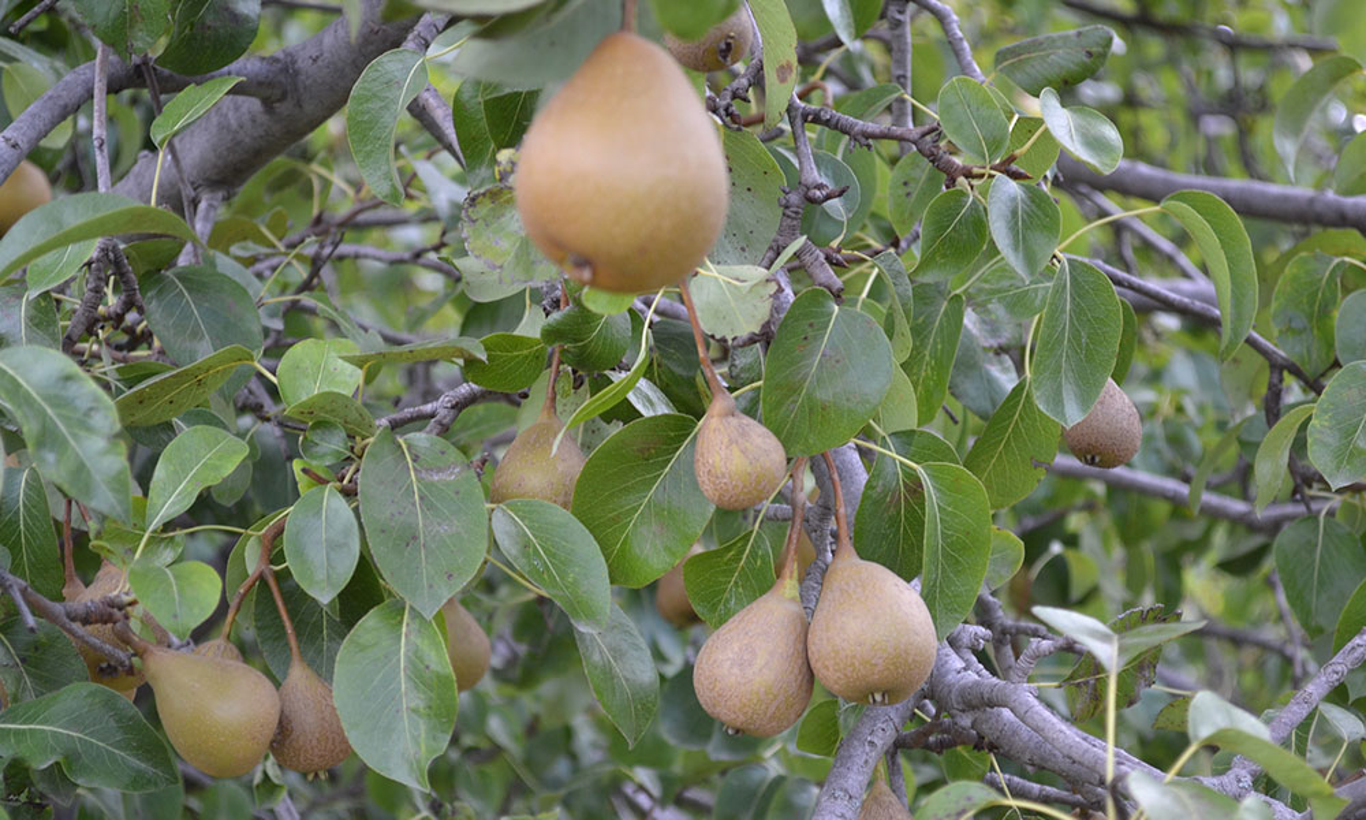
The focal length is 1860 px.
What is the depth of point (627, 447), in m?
0.609
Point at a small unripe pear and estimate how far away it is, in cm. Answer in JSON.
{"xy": [736, 457], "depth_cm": 55.9}
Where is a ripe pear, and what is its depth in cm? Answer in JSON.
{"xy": [623, 171], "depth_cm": 43.9}
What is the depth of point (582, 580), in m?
0.595
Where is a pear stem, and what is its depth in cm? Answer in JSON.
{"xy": [701, 342], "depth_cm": 57.5}
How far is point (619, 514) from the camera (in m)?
0.615
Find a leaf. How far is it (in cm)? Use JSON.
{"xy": [395, 692], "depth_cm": 57.7}
